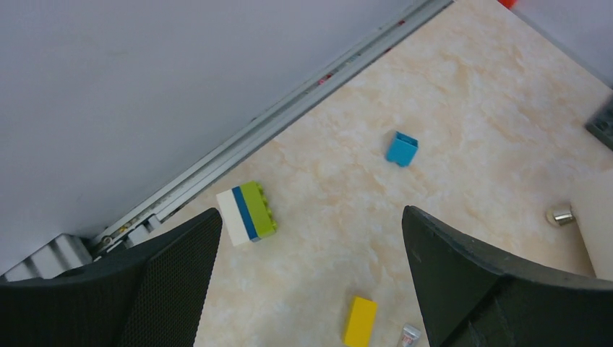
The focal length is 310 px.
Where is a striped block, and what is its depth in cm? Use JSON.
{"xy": [246, 211], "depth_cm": 35.4}
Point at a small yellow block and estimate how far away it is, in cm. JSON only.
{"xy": [363, 311], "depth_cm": 33.3}
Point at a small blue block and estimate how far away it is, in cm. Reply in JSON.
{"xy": [403, 146], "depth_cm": 39.0}
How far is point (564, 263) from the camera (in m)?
0.381
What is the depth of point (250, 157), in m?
0.408
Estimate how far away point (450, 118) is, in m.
0.437
